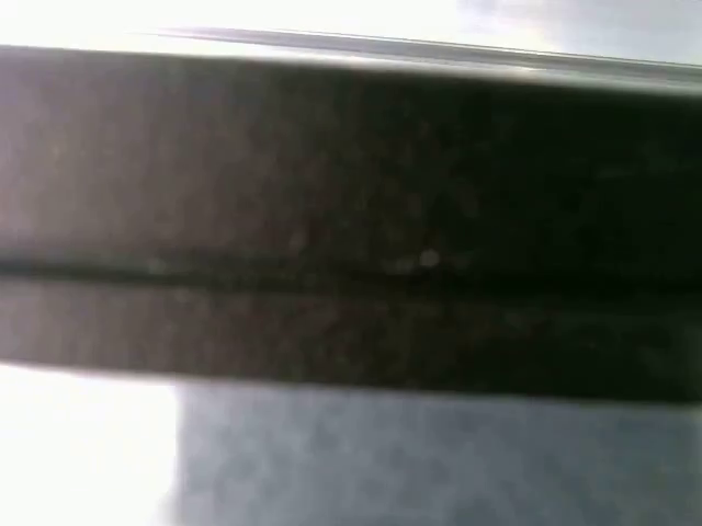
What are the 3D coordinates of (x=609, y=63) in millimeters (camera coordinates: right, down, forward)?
(115, -90, 190)

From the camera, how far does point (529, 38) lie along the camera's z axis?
7.45 inches

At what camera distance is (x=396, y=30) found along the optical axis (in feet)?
0.619

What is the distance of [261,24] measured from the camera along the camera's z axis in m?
0.188

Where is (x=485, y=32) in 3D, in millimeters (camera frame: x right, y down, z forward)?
(60, -103, 189)

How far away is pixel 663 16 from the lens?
0.625ft

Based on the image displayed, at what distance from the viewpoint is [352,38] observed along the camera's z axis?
7.42 inches

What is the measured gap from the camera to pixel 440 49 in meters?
0.189

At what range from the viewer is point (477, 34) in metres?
0.189

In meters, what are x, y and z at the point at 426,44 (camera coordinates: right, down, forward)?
(0.034, -0.098, 0.189)

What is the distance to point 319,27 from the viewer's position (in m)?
0.188

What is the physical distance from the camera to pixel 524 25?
0.189 metres
